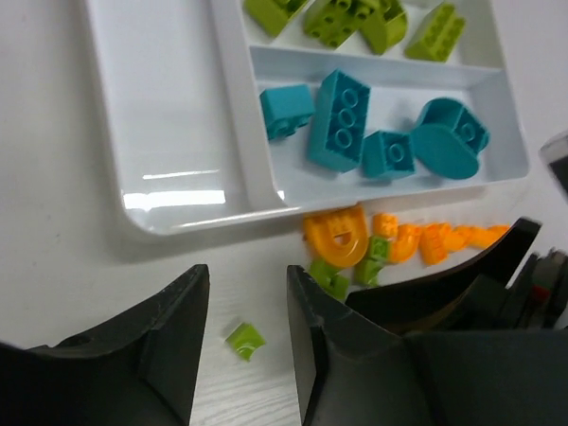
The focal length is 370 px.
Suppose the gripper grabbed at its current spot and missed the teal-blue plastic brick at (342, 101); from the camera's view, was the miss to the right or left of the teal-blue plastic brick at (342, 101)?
Left.
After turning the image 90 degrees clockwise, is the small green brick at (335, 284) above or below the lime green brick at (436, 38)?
Above.
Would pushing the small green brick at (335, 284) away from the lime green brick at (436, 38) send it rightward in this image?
No.
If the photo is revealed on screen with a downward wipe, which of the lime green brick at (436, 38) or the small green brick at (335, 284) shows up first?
The lime green brick.
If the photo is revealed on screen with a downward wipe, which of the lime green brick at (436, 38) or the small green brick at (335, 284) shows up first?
The lime green brick.
